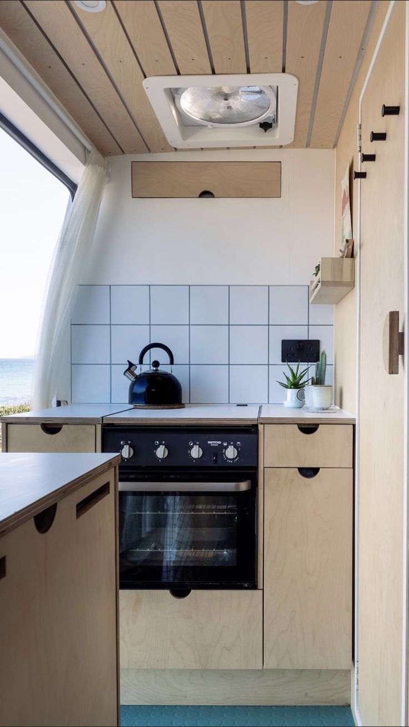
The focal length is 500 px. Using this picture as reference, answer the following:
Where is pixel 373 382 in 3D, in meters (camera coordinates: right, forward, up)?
(0.42, 1.23, -0.05)

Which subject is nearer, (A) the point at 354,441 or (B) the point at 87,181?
(A) the point at 354,441

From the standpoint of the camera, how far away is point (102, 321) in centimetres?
231

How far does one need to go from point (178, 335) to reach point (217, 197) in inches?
25.5

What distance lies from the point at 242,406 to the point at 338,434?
1.79 feet

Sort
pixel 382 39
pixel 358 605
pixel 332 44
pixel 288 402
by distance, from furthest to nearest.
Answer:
pixel 288 402 > pixel 358 605 > pixel 332 44 > pixel 382 39

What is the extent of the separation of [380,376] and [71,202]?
5.55 feet

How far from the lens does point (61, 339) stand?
2.17 m

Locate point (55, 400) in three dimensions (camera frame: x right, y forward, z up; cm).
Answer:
(-66, 223, -16)

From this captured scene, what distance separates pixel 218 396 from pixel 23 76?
1.41 m

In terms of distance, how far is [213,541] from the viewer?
5.63 ft

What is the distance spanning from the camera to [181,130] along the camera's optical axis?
1.95 metres

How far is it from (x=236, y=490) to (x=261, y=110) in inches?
50.7

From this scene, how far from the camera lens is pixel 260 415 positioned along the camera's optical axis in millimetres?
1768

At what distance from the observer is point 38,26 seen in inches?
30.3

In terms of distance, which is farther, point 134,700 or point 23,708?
point 134,700

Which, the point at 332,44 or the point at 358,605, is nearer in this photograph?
the point at 332,44

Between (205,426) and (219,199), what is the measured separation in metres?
1.10

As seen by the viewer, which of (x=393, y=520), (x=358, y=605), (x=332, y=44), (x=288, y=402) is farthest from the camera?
(x=288, y=402)

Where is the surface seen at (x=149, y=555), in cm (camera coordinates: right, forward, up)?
(-19, 172, -66)

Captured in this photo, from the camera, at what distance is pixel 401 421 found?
3.10 ft

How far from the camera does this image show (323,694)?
1517 mm

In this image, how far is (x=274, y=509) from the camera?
1714 mm
